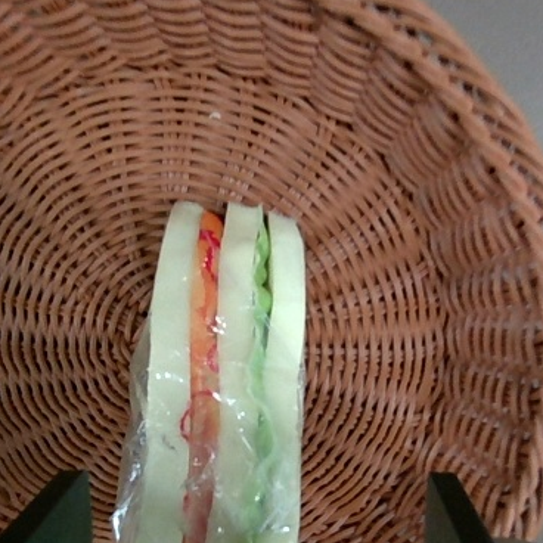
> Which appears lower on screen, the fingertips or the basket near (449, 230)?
The fingertips.
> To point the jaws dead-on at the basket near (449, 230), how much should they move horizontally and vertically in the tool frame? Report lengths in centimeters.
Right: 6.8 centimeters and up: 6.8 centimeters.
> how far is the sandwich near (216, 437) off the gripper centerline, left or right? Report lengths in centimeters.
Left: 1.4 centimeters.
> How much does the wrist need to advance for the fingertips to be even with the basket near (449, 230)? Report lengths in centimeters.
Approximately 6.7 centimeters.
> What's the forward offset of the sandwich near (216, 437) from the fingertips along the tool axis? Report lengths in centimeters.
Approximately 0.6 centimeters.
